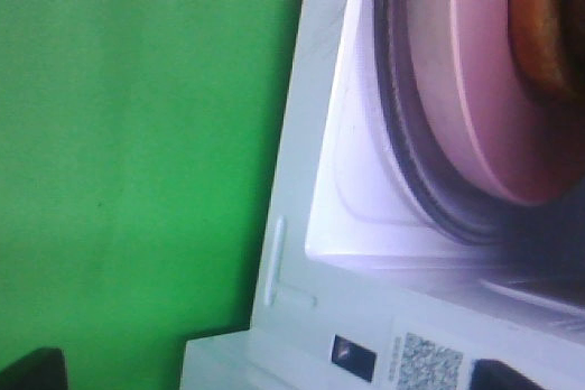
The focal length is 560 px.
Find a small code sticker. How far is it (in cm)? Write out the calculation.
Location: (432, 374)
Opposite edges: (394, 360), (456, 386)
Size in pixels = √((456 - 394)² + (386 - 360)²) = 67 px
Real size ≈ 2.4 cm
Depth = focal length · real size / size in pixels = 560 · 2.4 / 67 = 20.1 cm
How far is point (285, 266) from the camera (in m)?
0.24
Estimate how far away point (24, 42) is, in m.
0.19
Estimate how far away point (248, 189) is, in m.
0.27
